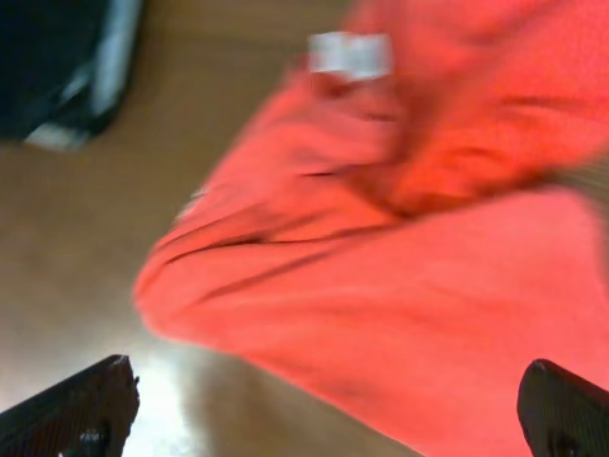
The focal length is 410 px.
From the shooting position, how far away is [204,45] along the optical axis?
43.7cm

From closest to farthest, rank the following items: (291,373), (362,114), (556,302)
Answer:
1. (556,302)
2. (362,114)
3. (291,373)

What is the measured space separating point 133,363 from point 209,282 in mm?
143

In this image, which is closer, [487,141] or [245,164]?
[487,141]

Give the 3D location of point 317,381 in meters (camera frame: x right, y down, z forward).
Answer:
(0.011, 0.116, 0.313)

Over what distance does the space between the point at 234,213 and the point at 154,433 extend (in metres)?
0.228

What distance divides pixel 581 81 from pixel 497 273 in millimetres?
122

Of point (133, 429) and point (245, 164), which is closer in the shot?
point (245, 164)

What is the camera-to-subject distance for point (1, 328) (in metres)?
0.542

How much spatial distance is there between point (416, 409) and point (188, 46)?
0.415 metres

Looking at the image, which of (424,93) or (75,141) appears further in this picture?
(75,141)

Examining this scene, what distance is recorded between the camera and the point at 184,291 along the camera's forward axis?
0.374 m

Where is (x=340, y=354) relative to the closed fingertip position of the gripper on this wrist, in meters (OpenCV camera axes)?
(0.022, 0.059, 0.208)

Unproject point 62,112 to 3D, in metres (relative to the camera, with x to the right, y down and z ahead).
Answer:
(-0.270, -0.130, 0.473)

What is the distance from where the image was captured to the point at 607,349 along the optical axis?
217 millimetres

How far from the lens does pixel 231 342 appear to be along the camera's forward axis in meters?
0.355

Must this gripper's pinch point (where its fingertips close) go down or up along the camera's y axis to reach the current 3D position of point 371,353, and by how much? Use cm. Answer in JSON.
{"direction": "down", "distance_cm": 5.4}

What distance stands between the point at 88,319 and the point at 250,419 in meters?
0.232

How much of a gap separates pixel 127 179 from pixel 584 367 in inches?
17.68

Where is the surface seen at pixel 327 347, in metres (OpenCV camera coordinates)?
(0.018, 0.089, 0.308)

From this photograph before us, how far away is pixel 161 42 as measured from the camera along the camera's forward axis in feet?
1.545

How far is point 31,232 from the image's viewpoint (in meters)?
0.540

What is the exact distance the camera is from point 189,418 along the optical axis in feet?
1.248

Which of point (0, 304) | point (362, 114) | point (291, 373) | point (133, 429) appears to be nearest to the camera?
point (362, 114)

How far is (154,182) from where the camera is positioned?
0.445 metres

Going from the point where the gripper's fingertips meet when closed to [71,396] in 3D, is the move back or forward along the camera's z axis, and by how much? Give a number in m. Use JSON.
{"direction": "back", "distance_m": 0.020}

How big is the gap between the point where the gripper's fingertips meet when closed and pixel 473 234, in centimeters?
18.5
